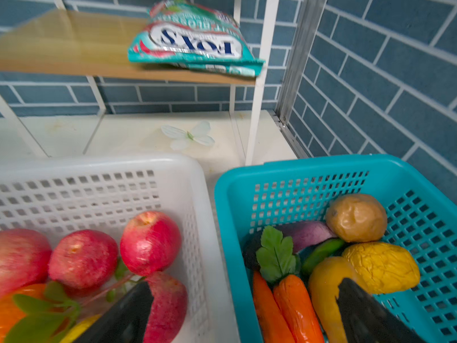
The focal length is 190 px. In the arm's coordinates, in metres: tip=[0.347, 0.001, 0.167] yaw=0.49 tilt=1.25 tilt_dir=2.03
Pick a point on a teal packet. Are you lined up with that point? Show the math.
Teal packet: pixel (191, 37)
Spot straight below the gripper: (232, 313)
Error right in the image ≈ -0.056 m
Error up in the image ≈ 0.217 m
Image right, in the arm's axes = (cos(yaw), sin(yaw)) = (cos(0.49), sin(0.49)) = (0.882, 0.471)
Image up, in the arm's axes = (-sin(yaw), cos(yaw)) = (-0.471, 0.882)
Move = error right × image right + error up × image up = -0.056 × (0.882, 0.471) + 0.217 × (-0.471, 0.882) = (-0.152, 0.165) m
New position = tip + move = (0.347, 0.001) + (-0.152, 0.165) = (0.195, 0.166) m
Distance to move = √((-0.152)² + 0.165²) = 0.224 m
Lined up (within 0.02 m)? 0.224 ≥ 0.02, so no
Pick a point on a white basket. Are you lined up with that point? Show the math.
White basket: pixel (56, 197)
Spot straight below the gripper: (232, 313)
Error right in the image ≈ -0.183 m
Error up in the image ≈ 0.099 m
Image right, in the arm's axes = (cos(yaw), sin(yaw)) = (cos(0.49), sin(0.49)) = (0.882, 0.471)
Image up, in the arm's axes = (-sin(yaw), cos(yaw)) = (-0.471, 0.882)
Move = error right × image right + error up × image up = -0.183 × (0.882, 0.471) + 0.099 × (-0.471, 0.882) = (-0.208, 0.001) m
New position = tip + move = (0.347, 0.001) + (-0.208, 0.001) = (0.139, 0.002) m
Distance to move = √((-0.208)² + 0.001²) = 0.208 m
Lined up (within 0.02 m)? 0.208 ≥ 0.02, so no
